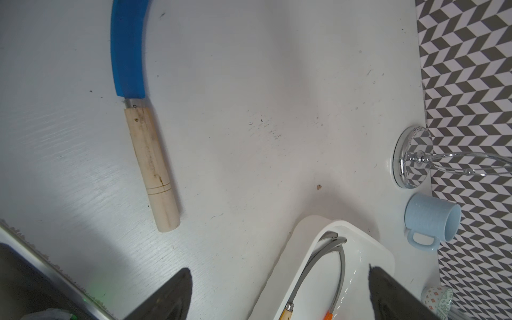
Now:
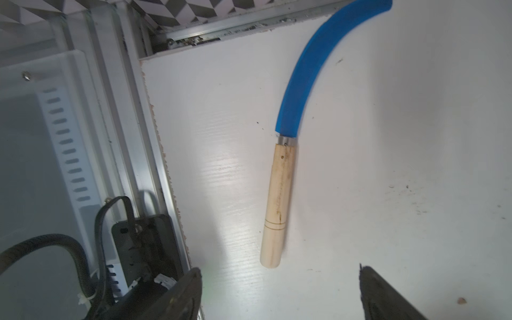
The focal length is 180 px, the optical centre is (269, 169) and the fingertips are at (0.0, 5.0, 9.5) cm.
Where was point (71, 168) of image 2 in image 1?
out of view
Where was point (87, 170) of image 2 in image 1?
out of view
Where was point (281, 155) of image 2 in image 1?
[134, 119]
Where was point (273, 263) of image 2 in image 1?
[172, 224]
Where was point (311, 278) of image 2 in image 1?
[217, 223]
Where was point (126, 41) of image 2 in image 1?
out of view
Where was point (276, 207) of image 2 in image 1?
[152, 170]
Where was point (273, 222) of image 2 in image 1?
[155, 187]
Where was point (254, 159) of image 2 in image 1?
[106, 134]
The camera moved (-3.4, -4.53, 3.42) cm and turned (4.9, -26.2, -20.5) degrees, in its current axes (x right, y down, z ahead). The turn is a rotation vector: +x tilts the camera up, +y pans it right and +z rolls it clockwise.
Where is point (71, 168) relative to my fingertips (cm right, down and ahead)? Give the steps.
Same point in image 1: out of view, so can't triangulate
Estimated depth ≈ 21.2 cm
Right of the camera ≈ -23.5 cm
Down from the camera ≈ -0.1 cm
Offset = (right, down, depth) − fingertips = (-23.5, -0.1, 21.2) − (0.0, 5.0, 9.5) = (-23.5, -5.1, 11.7) cm
Between the fingers? no
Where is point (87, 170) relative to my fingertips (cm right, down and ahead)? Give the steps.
Same point in image 1: out of view, so can't triangulate
Estimated depth ≈ 21.4 cm
Right of the camera ≈ -21.9 cm
Down from the camera ≈ 0.0 cm
Offset = (right, down, depth) − fingertips = (-21.9, 0.0, 21.4) − (0.0, 5.0, 9.5) = (-21.9, -5.0, 11.9) cm
Between the fingers? no
